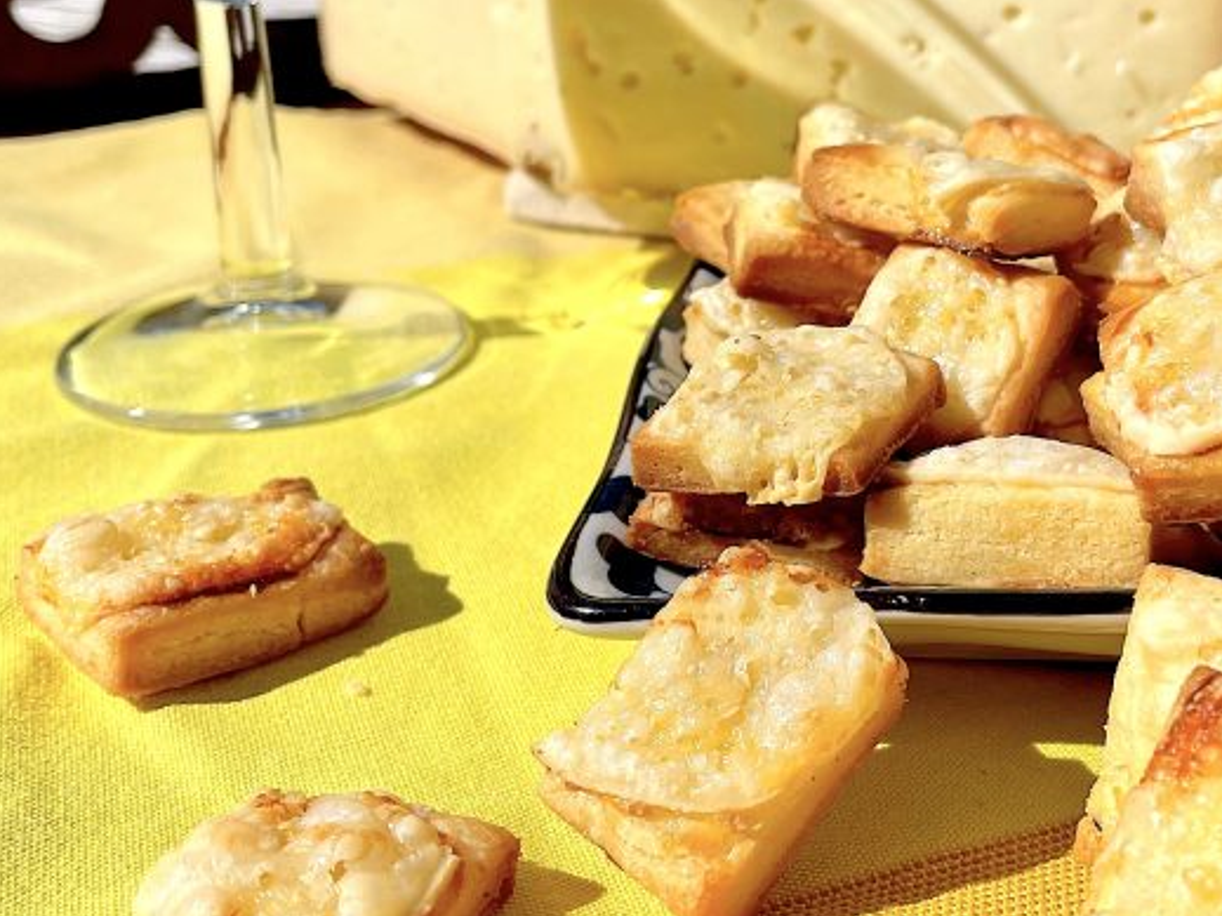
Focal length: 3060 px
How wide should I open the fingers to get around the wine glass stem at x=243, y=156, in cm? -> 1 centimetre
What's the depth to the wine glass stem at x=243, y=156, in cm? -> 47 centimetres
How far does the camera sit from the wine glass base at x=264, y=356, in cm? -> 46 centimetres
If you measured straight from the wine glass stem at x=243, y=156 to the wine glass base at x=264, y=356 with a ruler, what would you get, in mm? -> 36 millimetres
